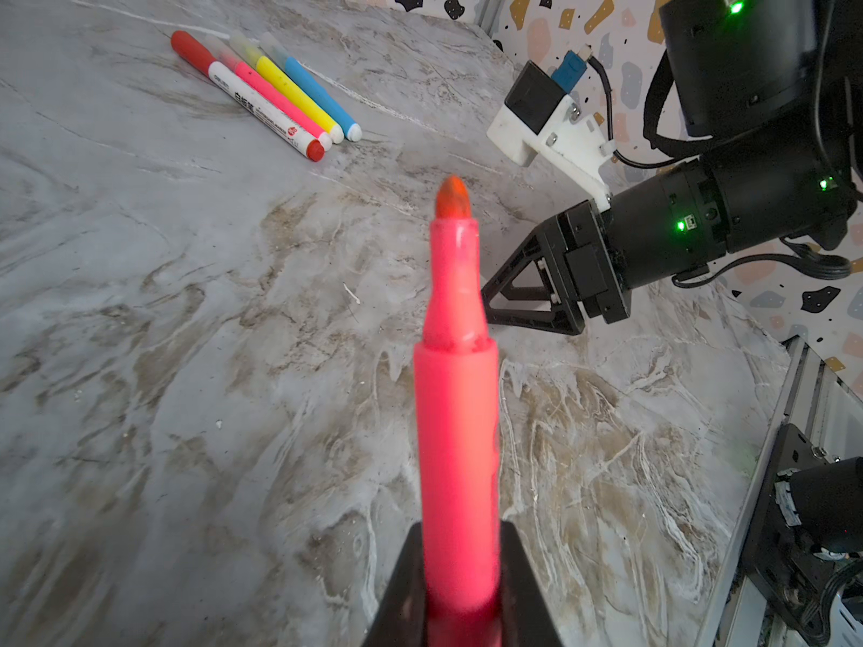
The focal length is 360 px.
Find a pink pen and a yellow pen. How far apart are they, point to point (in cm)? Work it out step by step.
Pink pen: pixel (213, 43), depth ≈ 31.7 cm
Yellow pen: pixel (250, 52), depth ≈ 33.3 cm
Difference across the image ≈ 2.2 cm
Depth difference = 33.3 - 31.7 = 1.6 cm
Distance = sqrt(difference across the image^2 + depth difference^2) = sqrt(2.2^2 + 1.6^2) = 2.7 cm
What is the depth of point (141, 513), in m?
0.159
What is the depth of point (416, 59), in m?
0.481
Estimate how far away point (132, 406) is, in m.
0.177
